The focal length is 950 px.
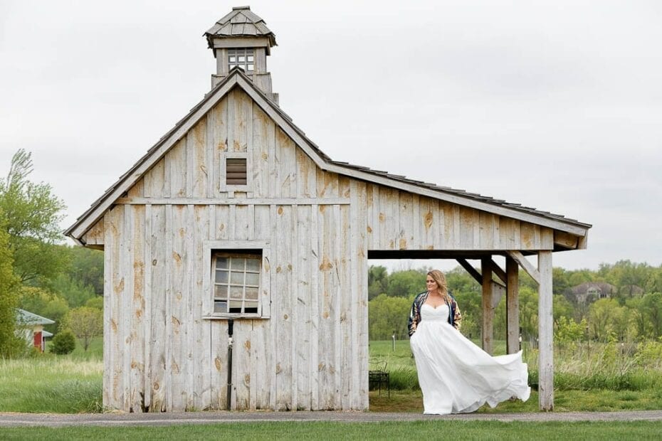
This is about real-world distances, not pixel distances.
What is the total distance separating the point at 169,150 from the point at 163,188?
23.4 inches

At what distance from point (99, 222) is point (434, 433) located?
6361 millimetres

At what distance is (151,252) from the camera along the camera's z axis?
1465 centimetres

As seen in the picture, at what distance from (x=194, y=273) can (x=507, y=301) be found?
6120mm

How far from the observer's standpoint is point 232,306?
14.7 meters

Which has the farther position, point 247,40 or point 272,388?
point 247,40

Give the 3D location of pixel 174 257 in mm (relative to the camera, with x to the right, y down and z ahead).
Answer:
(-2421, 579, 14656)

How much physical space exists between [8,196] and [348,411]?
38.5m

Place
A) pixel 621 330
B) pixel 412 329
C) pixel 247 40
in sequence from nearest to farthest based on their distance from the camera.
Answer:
pixel 412 329
pixel 247 40
pixel 621 330

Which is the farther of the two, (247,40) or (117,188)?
(247,40)

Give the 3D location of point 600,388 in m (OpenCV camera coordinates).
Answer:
(5.12, 3.18, 17.97)

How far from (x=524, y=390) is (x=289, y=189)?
469cm

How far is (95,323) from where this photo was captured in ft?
201

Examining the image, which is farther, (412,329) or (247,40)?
(247,40)

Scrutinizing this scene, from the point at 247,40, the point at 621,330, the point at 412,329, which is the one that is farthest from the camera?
the point at 621,330

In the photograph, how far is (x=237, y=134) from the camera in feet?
48.5

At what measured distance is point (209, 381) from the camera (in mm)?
14523

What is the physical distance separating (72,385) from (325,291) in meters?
5.80

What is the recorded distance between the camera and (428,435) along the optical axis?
11219 millimetres

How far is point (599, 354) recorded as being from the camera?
65.2 ft

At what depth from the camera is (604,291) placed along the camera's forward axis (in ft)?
185

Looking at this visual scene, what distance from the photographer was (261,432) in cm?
1171

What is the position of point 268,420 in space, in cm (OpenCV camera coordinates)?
(-86, 274, 1295)
